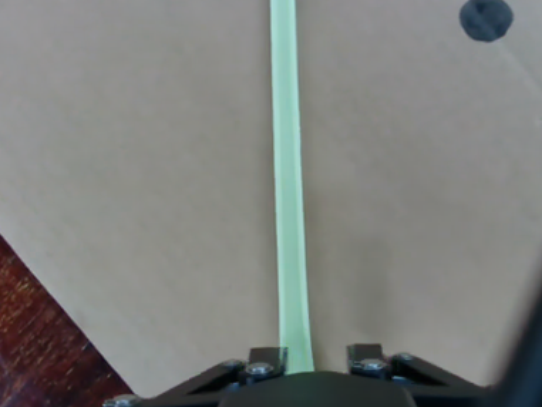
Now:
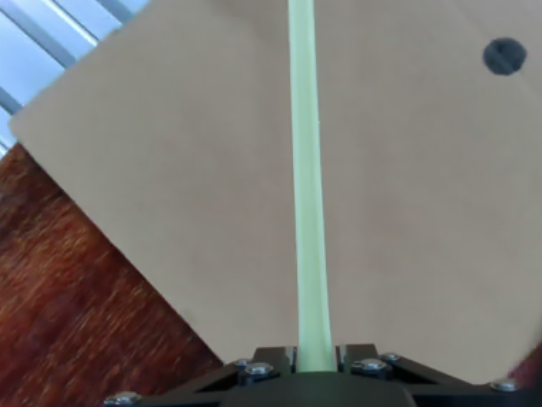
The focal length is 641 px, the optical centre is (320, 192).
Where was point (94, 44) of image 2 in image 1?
out of view
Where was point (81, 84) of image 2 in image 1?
out of view
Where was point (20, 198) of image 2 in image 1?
out of view
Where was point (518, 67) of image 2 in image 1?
[502, 32]
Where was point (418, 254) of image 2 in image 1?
[369, 257]
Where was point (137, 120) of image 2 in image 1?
[30, 75]
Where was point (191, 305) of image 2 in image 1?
[87, 306]
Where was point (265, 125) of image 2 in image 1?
[187, 90]
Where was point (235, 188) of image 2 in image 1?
[147, 165]
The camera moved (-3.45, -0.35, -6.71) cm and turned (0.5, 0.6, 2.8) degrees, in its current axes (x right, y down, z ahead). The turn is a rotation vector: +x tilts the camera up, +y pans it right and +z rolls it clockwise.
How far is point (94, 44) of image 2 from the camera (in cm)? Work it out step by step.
Same point in image 1: out of view, so can't triangulate
Depth ≈ 35.7 cm
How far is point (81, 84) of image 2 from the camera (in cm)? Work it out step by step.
Same point in image 1: out of view, so can't triangulate
Depth ≈ 35.4 cm
